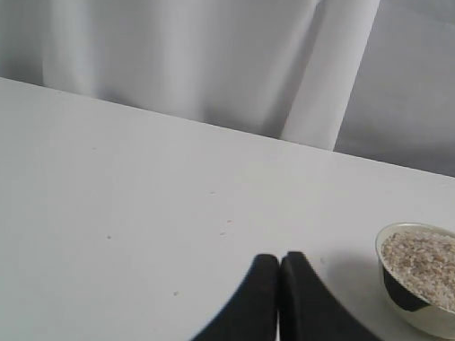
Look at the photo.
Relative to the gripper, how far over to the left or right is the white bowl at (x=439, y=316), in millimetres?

Right: 124 millimetres.

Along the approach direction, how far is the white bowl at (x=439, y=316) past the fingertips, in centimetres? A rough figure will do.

Approx. 18 centimetres.

